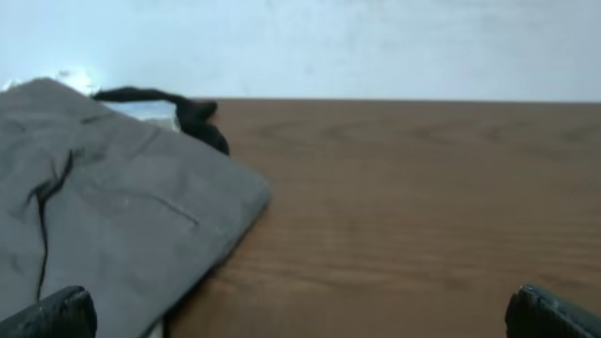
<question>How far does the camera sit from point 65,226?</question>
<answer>33.4 centimetres.</answer>
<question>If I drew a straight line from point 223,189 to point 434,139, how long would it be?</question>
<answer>28.4 centimetres.</answer>
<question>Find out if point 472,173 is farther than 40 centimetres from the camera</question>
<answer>Yes.</answer>
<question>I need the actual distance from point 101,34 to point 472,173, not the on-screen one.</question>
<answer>50.1 centimetres.</answer>
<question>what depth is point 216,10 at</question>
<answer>56.4 centimetres.</answer>
